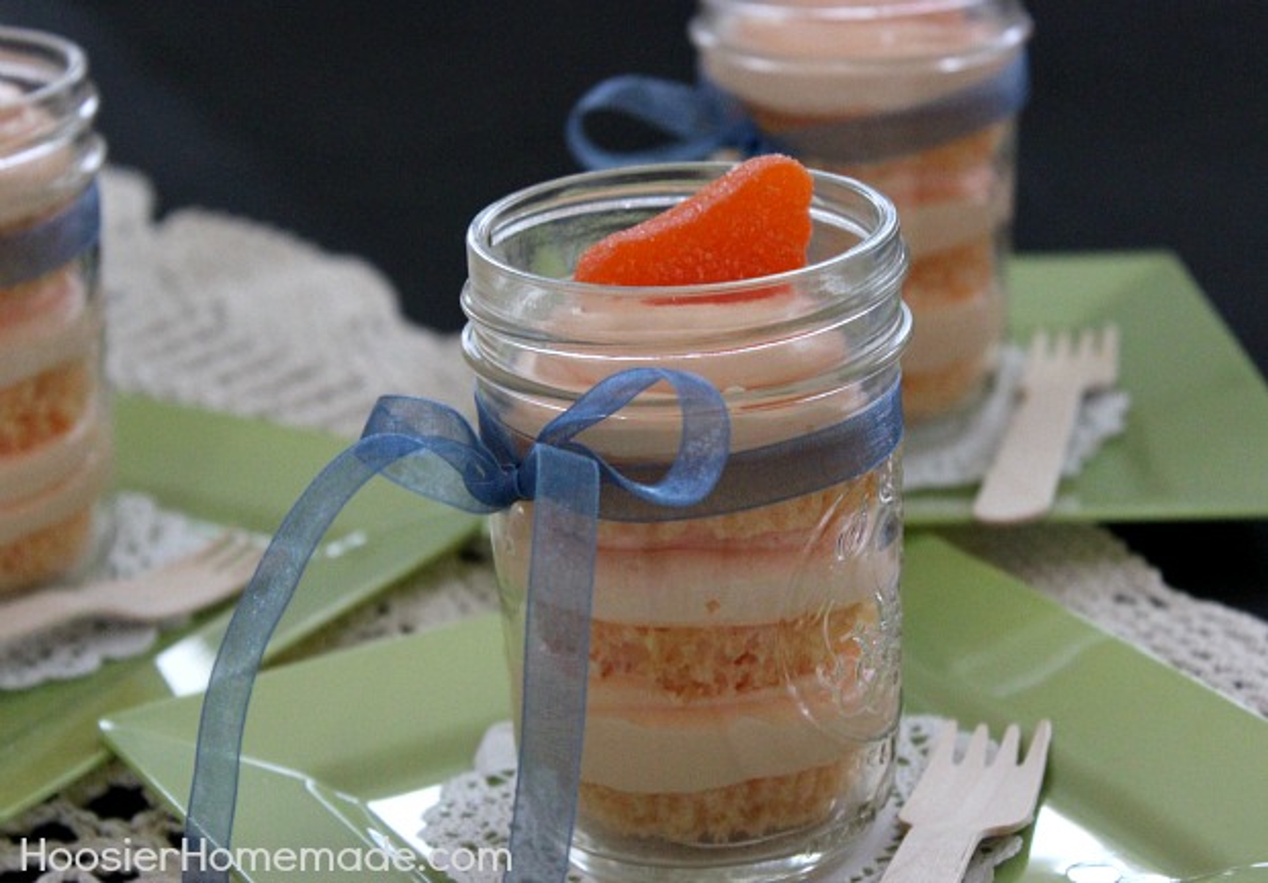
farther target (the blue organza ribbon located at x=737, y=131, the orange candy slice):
the blue organza ribbon
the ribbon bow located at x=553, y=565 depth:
42.6 centimetres
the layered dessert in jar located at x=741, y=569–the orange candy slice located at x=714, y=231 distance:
5.4 centimetres
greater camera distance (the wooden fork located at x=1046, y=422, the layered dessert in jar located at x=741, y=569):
the wooden fork
